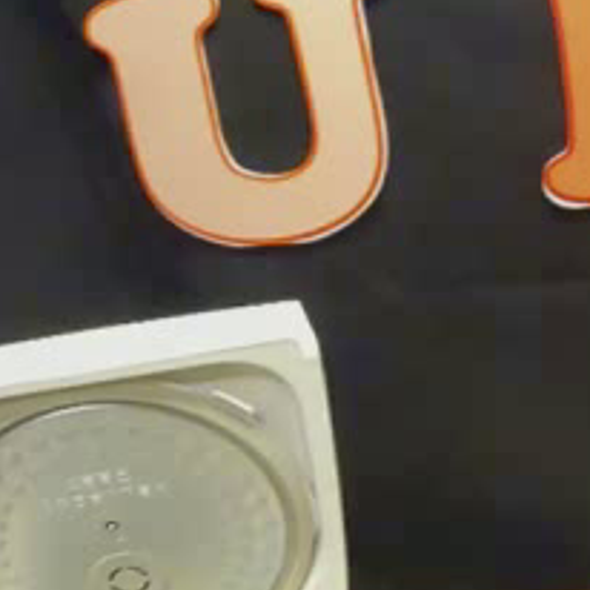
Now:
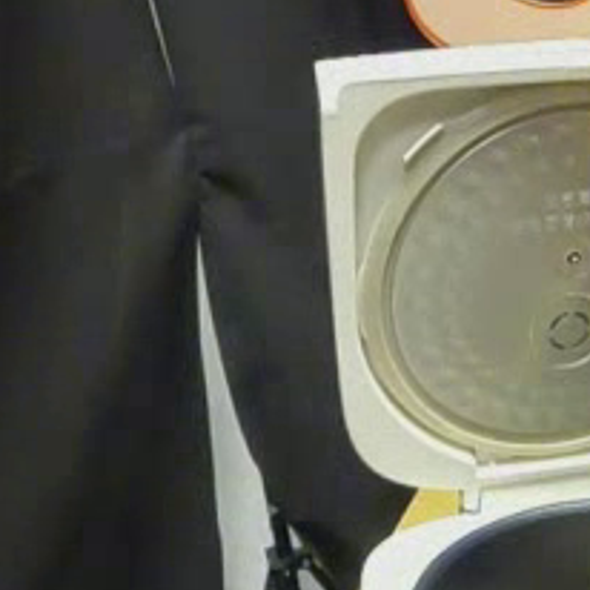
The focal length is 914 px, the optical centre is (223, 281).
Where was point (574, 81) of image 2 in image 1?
[65, 388]
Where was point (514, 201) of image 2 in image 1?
[38, 486]
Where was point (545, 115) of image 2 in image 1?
[47, 416]
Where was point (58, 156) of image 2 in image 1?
out of view
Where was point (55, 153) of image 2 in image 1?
out of view
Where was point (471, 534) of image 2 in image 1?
out of view
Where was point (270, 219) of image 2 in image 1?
hidden
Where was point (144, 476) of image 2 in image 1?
out of view
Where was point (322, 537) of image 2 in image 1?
out of view
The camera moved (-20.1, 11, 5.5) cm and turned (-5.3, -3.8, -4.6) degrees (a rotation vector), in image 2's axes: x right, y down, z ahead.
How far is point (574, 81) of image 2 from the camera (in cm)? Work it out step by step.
Same point in image 1: (65, 388)
Lens distortion: too large to triangulate
Depth ≈ 36.6 cm
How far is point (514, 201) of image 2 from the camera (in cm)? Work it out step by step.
Same point in image 1: (38, 486)
Lens distortion: too large to triangulate
Depth ≈ 39.5 cm
